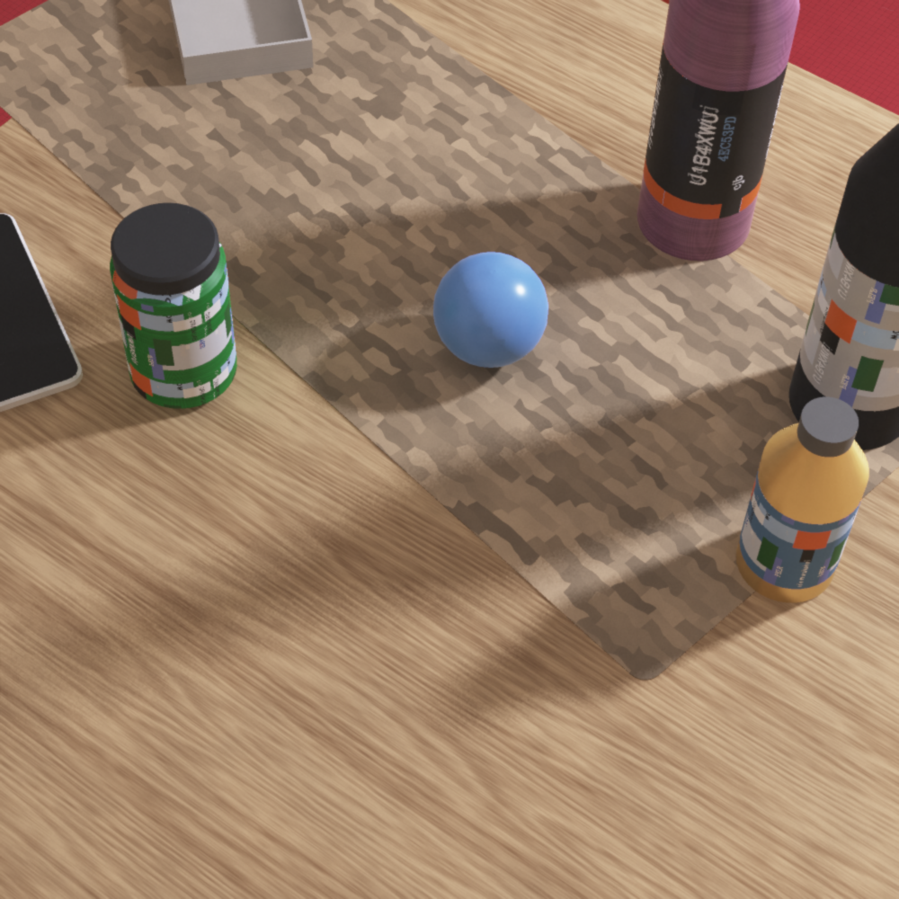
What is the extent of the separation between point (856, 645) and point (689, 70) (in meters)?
0.349

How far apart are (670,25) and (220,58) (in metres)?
0.350

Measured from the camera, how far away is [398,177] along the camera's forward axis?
1256 millimetres

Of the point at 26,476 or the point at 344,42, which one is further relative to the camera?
the point at 344,42

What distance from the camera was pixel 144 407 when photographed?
3.733 ft

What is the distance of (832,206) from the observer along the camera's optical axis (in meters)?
1.251

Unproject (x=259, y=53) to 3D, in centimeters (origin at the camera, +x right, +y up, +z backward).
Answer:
(-13.3, 27.6, -129.5)

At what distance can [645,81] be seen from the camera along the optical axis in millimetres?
1318

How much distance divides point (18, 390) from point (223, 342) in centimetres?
13.4

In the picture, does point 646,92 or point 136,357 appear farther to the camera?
point 646,92

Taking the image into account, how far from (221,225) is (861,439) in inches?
17.21

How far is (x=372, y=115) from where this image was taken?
129.0cm

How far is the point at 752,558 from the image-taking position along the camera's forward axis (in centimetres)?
105.3

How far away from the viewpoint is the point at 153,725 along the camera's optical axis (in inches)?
39.80

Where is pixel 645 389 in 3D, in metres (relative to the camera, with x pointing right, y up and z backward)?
(0.122, 0.037, -1.154)

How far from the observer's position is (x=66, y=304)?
46.64 inches

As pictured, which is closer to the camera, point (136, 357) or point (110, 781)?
point (110, 781)
